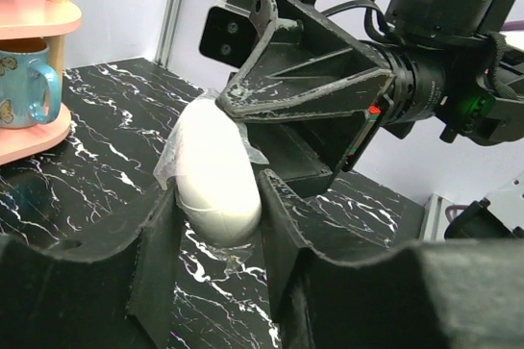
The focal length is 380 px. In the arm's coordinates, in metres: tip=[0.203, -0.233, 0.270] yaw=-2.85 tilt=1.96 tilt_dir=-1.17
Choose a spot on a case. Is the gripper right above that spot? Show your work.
Case: at (213, 169)
Where the gripper would land: (220, 179)
Gap right in the image ≈ -0.007 m
Gap up in the image ≈ -0.028 m (measured in the arm's xy plane; from this camera angle, the point appears above the landing spot)
Image right, in the arm's axes = (cos(yaw), sin(yaw)) = (cos(-2.85), sin(-2.85)) = (-0.958, -0.287)
Image up, in the arm's axes = (-sin(yaw), cos(yaw)) = (0.287, -0.958)
Move = gap right × image right + gap up × image up = -0.007 × (-0.958, -0.287) + (-0.028) × (0.287, -0.958) = (-0.001, 0.029) m
New position = tip + move = (0.203, -0.233) + (-0.001, 0.029) = (0.202, -0.204) m
Distance to move = √((-0.001)² + 0.029²) = 0.029 m
Lined up (within 0.02 m)? 0.029 ≥ 0.02, so no
